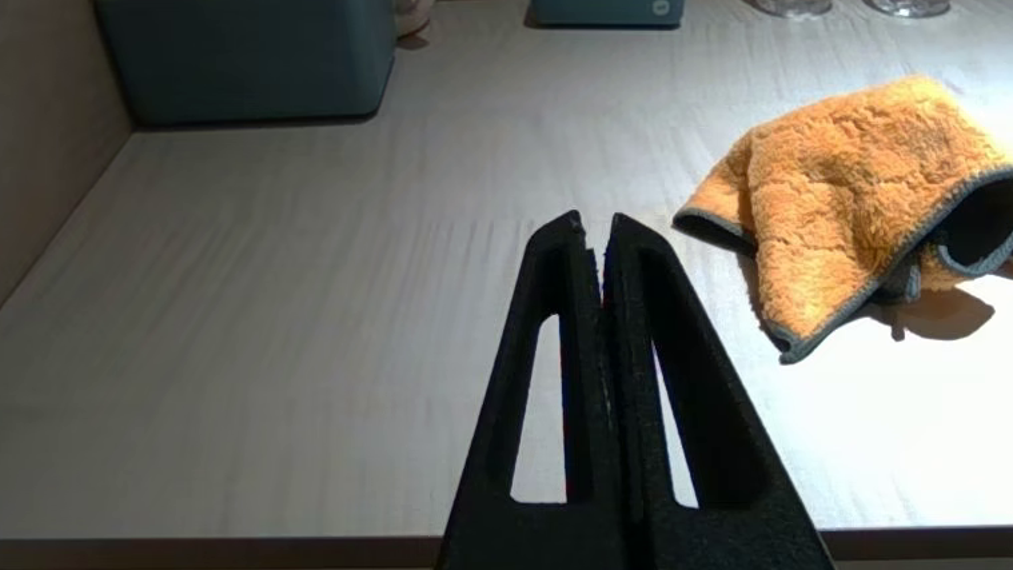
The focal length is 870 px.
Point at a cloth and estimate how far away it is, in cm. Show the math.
Position in the image: (870, 192)
Edges: (820, 100), (898, 300)
Span in the image = √((898 − 820)² + (300 − 100)²) = 215 px
True span ≈ 10.1 cm
Depth = focal length × true span / span in the image = 870 × 10.1 / 215 = 40.9 cm
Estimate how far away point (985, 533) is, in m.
0.311
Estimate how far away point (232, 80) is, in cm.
54.7
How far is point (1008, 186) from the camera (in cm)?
35.6
